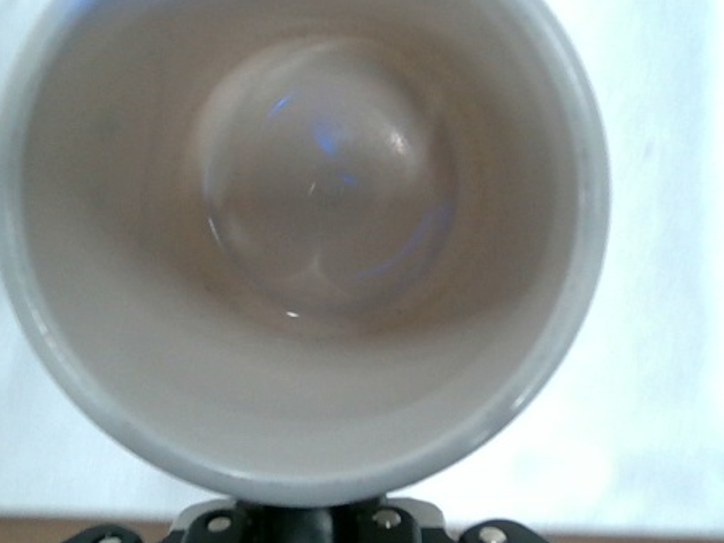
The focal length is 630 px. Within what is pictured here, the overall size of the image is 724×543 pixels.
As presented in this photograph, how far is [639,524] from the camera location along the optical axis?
235 mm

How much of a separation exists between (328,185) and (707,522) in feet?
0.63

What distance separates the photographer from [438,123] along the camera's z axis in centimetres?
17.2

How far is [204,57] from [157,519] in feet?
0.55

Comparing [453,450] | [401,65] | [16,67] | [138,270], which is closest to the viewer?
[453,450]

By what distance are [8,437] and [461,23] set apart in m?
0.21

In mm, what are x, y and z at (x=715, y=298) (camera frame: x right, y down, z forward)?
(136, 10, 241)

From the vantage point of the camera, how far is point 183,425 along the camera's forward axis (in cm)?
11.2

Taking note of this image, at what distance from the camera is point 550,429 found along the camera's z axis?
0.774 ft

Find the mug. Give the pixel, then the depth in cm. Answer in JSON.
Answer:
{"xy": [303, 189], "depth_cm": 17.9}

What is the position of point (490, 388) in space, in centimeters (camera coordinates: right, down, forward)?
(2.6, 2.4, 12.8)

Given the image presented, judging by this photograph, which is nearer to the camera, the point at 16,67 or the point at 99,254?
the point at 99,254

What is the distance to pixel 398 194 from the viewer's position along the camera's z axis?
7.06 inches

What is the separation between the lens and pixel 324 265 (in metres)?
0.18

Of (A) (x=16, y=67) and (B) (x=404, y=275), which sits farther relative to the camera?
(A) (x=16, y=67)

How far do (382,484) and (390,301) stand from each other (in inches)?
3.16

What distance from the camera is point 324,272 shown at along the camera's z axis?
7.18 inches

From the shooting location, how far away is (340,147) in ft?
0.58
